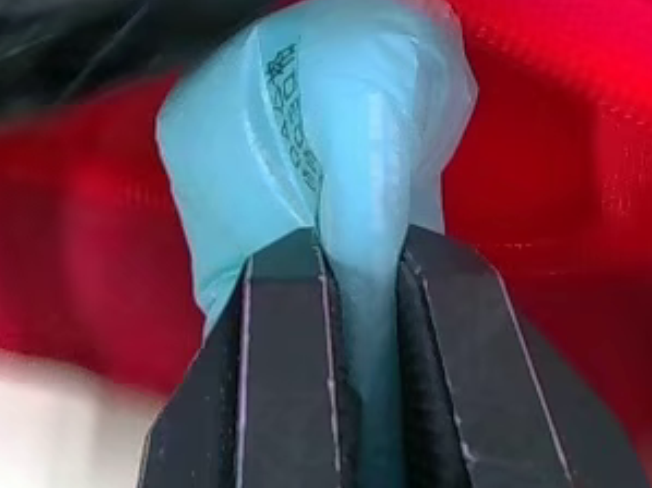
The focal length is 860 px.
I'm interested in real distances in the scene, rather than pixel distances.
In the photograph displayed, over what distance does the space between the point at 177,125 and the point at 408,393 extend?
53mm

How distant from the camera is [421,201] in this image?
9.3cm

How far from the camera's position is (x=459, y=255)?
82 mm

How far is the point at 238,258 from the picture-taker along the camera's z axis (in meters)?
0.10

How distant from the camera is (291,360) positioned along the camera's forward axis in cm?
6.7

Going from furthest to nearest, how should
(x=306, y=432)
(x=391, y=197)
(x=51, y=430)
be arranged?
(x=51, y=430), (x=391, y=197), (x=306, y=432)

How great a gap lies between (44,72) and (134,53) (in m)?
0.01

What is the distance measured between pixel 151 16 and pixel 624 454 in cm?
7.3

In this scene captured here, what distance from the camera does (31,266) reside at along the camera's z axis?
163 mm

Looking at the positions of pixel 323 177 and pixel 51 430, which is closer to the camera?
pixel 323 177

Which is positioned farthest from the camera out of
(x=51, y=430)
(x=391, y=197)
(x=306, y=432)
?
(x=51, y=430)

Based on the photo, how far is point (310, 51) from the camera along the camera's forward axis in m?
0.10

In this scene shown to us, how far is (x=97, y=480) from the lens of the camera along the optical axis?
0.14m

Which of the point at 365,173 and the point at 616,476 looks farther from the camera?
the point at 365,173

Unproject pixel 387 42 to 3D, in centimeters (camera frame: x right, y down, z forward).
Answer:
(0.7, -2.3, 9.5)

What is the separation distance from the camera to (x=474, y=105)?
0.343ft

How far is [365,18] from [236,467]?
0.06m

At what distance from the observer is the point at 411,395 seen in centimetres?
7.3

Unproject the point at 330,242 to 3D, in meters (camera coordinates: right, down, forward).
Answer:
(0.000, 0.000, 0.085)

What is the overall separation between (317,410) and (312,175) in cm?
3.6

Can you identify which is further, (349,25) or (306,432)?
(349,25)

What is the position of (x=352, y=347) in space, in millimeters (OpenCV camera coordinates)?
(2, 9, 78)
